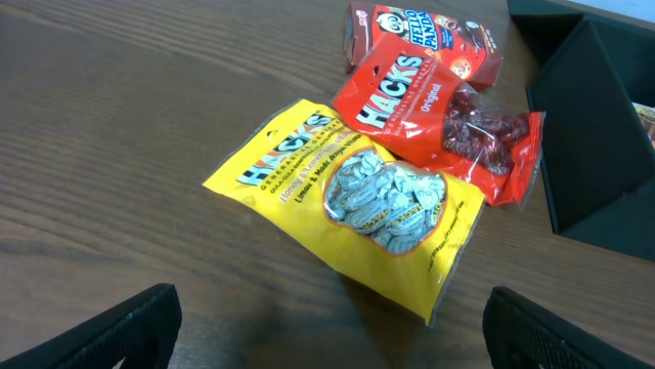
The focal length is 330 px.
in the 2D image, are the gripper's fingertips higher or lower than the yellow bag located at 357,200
lower

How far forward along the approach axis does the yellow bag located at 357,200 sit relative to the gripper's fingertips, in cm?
9.7

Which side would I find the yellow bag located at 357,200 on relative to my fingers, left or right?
right

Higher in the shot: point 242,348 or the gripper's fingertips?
the gripper's fingertips

